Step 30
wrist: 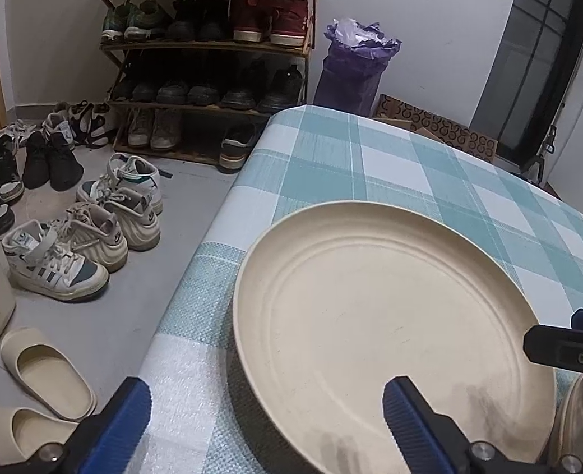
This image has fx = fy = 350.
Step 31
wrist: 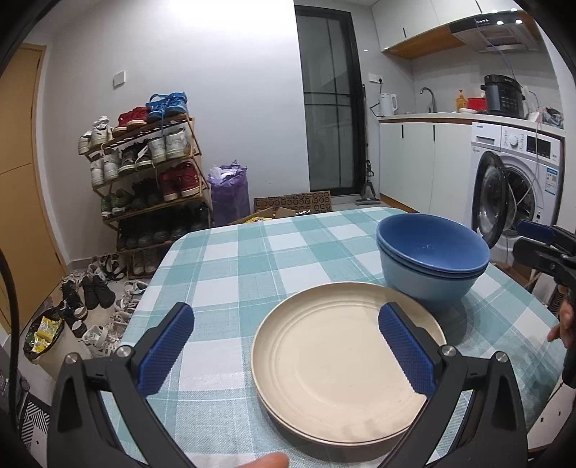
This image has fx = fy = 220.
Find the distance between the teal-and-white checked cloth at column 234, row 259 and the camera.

roughly 441 mm

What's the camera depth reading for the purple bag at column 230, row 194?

roughly 1002 mm

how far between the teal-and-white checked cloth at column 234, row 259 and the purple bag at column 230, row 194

roughly 634 mm

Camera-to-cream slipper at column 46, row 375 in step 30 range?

roughly 488 mm

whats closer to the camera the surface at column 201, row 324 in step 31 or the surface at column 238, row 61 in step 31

the surface at column 201, row 324 in step 31

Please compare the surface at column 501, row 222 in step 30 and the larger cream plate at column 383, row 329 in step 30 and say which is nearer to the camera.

the larger cream plate at column 383, row 329 in step 30

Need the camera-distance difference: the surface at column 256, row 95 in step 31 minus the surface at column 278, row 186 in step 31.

roughly -265 mm

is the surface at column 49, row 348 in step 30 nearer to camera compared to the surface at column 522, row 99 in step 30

yes

